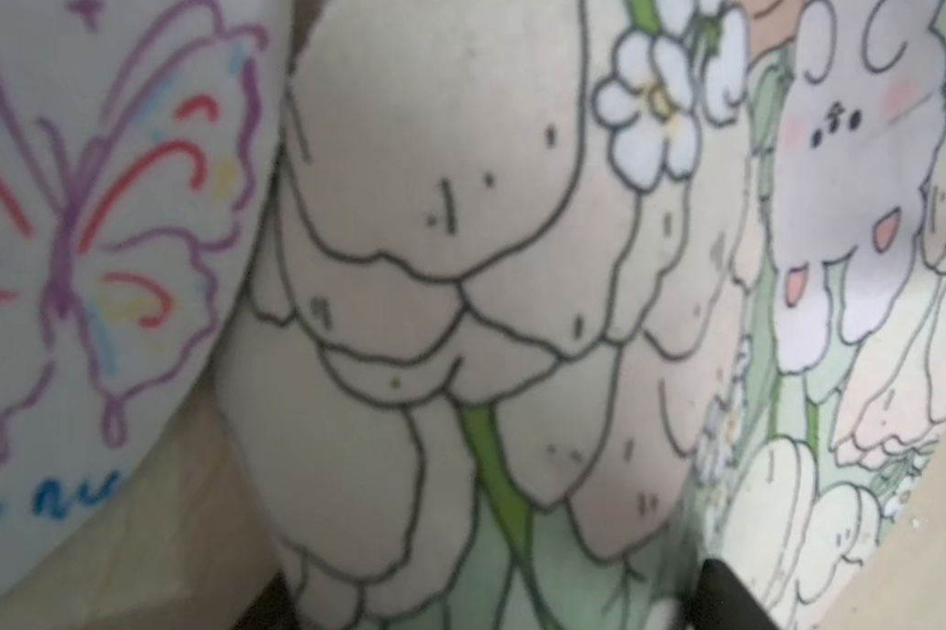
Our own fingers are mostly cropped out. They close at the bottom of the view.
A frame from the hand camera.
Input: Give the end-effector-frame move to the sketched butterfly coaster near (16, 248), all three parts. Reply in plain English.
Output: Roughly 0.051 m to the left, 0.061 m up and 0.008 m back.
